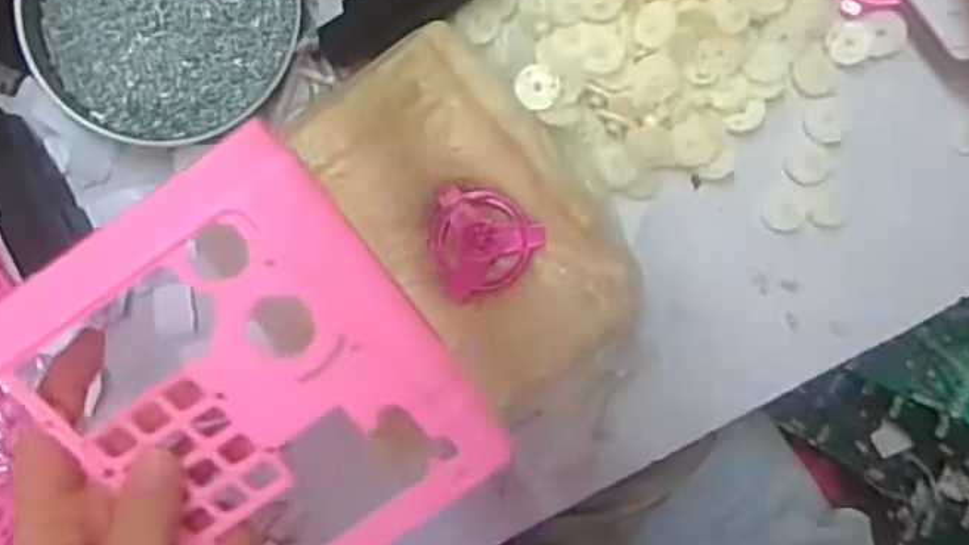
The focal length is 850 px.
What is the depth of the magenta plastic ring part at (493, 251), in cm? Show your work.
Edge pixels: (468, 184), (468, 303)
Actual size ≈ 5.9 cm
Apparent size = 303 - 184 = 119 px
Depth = focal length · actual size / apparent size = 850 · 5.9 / 119 = 42.1 cm
